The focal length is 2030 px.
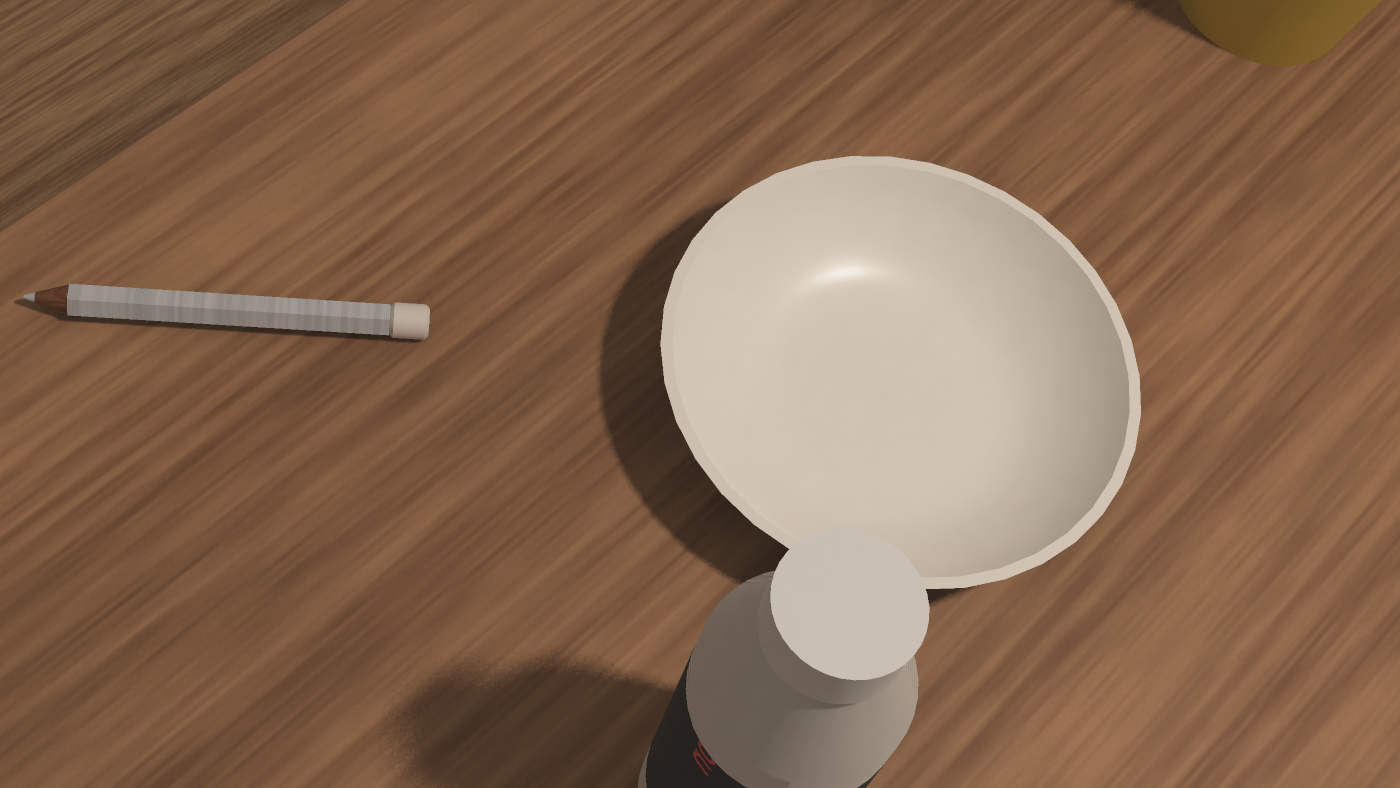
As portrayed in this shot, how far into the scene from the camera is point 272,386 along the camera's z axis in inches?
20.12

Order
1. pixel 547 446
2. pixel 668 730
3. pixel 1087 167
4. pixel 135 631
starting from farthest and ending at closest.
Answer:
1. pixel 1087 167
2. pixel 547 446
3. pixel 135 631
4. pixel 668 730

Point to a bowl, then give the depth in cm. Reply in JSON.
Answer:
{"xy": [902, 367], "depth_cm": 53.9}

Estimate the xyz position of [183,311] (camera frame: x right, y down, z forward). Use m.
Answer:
(-0.129, -0.021, 0.509)

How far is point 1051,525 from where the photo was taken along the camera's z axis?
50.7 cm

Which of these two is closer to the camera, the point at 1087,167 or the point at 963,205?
the point at 963,205

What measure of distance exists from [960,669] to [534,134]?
18.7 centimetres

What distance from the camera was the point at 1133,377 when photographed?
0.523 metres

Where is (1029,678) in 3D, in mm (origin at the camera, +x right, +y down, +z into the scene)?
(82, 71, 507)

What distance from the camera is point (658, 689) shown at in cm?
49.0

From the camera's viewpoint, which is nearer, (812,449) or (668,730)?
(668,730)

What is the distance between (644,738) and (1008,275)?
162 mm

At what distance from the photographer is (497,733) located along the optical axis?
18.83 inches

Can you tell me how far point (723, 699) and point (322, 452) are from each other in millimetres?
155

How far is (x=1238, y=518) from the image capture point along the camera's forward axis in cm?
53.9

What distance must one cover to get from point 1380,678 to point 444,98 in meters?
0.293

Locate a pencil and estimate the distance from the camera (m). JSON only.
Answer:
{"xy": [237, 310], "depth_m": 0.510}

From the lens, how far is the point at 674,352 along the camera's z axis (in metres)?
0.506

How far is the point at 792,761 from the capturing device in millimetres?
392
